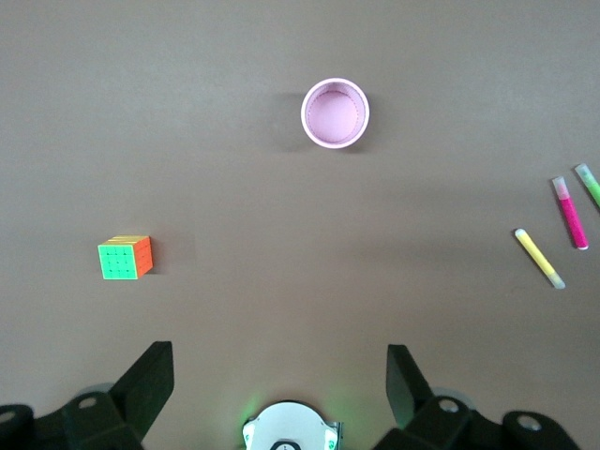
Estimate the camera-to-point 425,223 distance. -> Approx. 610 mm.
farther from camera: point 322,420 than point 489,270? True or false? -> True.
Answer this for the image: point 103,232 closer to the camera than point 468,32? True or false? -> False.
